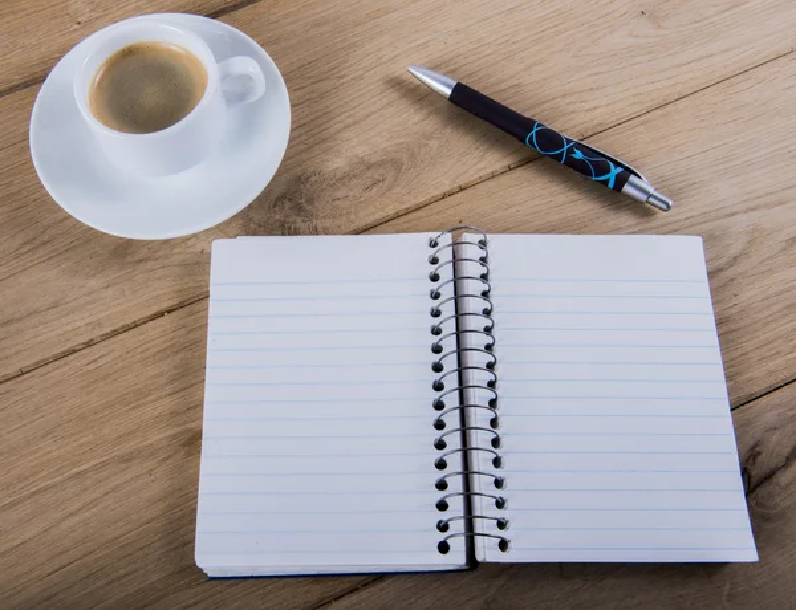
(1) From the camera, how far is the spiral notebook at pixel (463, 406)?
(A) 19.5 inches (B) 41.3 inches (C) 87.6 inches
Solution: (A) 19.5 inches
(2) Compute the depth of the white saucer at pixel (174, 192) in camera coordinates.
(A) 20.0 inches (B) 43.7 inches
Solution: (A) 20.0 inches
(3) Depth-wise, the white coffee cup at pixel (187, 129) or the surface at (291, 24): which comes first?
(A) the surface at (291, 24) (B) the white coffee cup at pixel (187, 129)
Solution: (B) the white coffee cup at pixel (187, 129)
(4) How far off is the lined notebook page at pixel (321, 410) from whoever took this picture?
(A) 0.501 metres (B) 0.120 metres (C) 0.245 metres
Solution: (A) 0.501 metres
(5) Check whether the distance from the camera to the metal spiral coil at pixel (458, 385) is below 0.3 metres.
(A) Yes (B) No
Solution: (B) No
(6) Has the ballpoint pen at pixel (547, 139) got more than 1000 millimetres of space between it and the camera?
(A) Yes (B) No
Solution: (B) No
